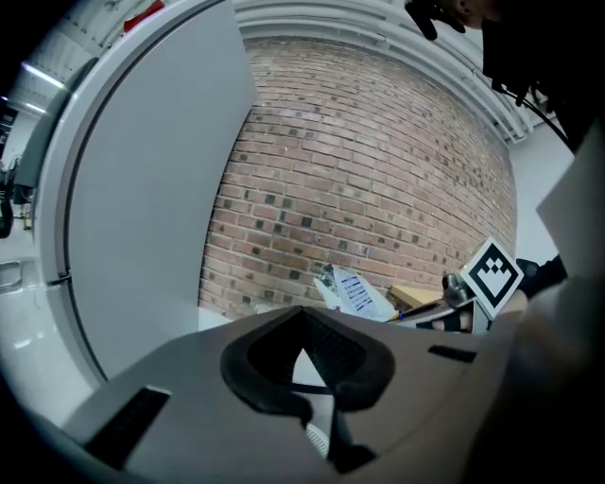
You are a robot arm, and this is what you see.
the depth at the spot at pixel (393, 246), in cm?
59.7
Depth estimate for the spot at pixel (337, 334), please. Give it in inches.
2.6
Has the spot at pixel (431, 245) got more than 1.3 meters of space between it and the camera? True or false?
false
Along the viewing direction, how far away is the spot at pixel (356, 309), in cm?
19.3
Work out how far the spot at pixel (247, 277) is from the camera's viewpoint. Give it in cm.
61.3
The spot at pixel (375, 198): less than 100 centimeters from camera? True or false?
true
